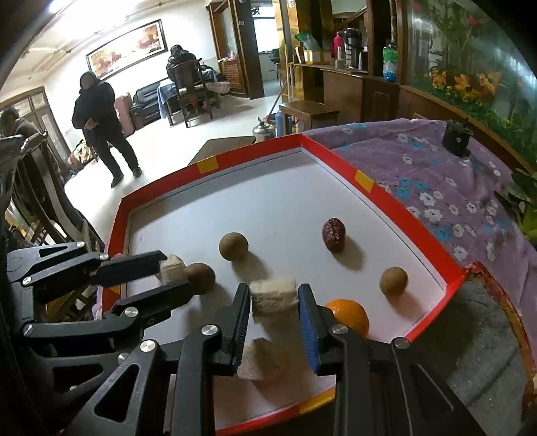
Would a stick that only spans the distance from the camera to the date be long enough to touch the orange at column 349, row 315 from the camera?
[A] no
[B] yes
Answer: B
If this image loads line by line from the top down, which of the orange at column 349, row 315 or the date appears on screen first?
[A] the orange
[B] the date
Answer: B
Scanning the photo from top to bottom, do you reach the orange at column 349, row 315 before the date?
[A] yes
[B] no
Answer: B
